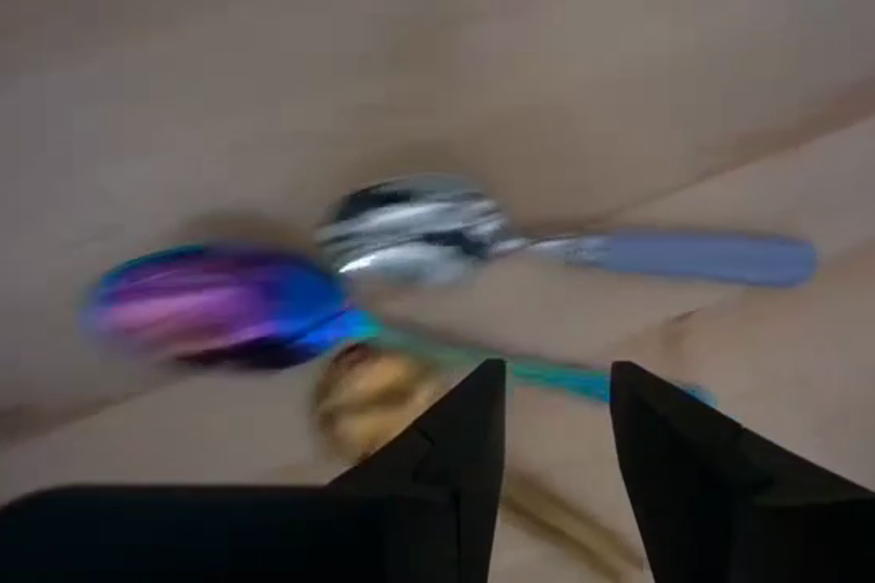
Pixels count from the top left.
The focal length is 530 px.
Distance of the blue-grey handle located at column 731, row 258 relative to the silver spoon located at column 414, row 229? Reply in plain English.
I get 11 centimetres.
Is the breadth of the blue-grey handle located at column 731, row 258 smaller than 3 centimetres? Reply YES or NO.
YES
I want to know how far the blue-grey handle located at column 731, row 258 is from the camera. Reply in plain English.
Close to 19 centimetres.
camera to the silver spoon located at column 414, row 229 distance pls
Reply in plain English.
Roughly 16 centimetres.
